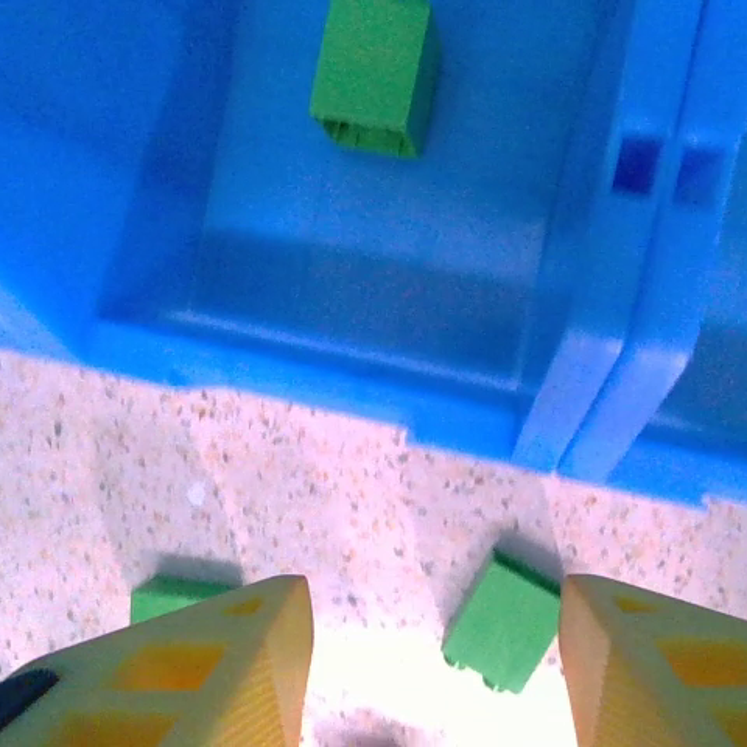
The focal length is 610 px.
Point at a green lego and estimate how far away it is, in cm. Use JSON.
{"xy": [505, 629], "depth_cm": 20.9}
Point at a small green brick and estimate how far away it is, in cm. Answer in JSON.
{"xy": [165, 595], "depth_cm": 22.5}
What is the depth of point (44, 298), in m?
0.158
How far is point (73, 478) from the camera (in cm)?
24.3
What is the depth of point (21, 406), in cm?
24.4
